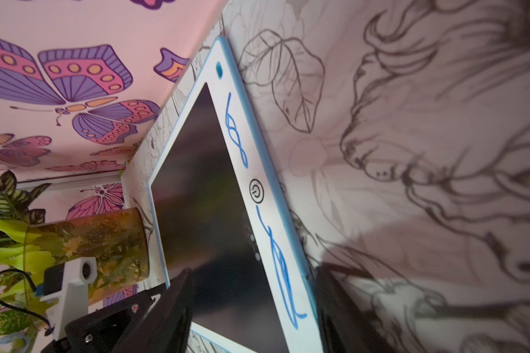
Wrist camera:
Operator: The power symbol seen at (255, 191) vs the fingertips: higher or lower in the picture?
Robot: Higher.
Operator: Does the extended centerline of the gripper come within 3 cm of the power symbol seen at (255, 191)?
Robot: Yep.
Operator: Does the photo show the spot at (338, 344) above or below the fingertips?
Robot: Below.
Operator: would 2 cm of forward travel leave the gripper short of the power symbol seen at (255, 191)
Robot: Yep.
